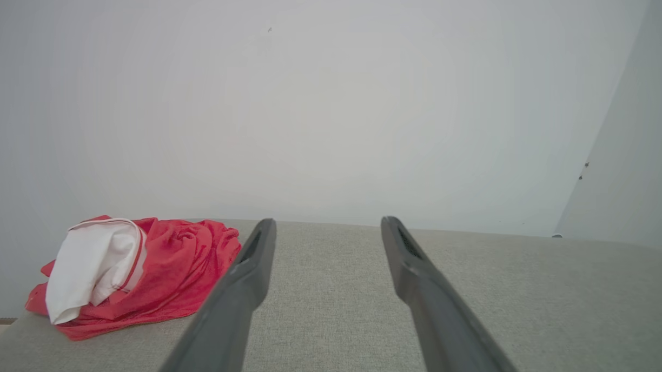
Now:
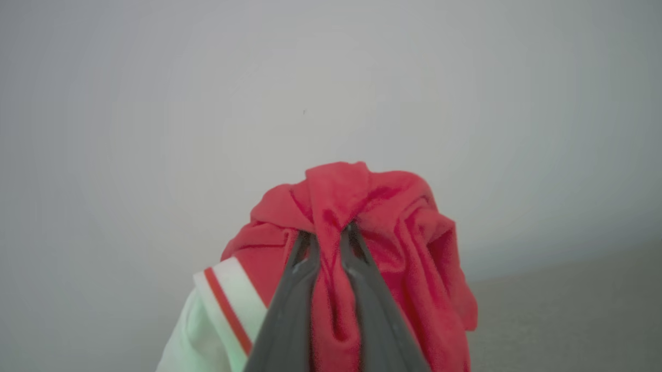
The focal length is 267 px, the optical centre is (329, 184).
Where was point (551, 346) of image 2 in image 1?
[423, 240]
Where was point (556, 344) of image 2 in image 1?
[428, 239]
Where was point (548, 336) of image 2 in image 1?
[423, 235]
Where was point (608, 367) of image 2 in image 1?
[467, 254]
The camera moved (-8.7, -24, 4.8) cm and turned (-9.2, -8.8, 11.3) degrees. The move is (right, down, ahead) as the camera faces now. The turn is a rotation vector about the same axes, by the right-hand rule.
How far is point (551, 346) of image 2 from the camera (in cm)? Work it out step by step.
Same point in image 1: (423, 240)
Lens distortion: too large to triangulate
Depth ≈ 35.3 cm
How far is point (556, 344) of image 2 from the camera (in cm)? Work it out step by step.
Same point in image 1: (428, 239)
Lens distortion: too large to triangulate
Depth ≈ 35.4 cm
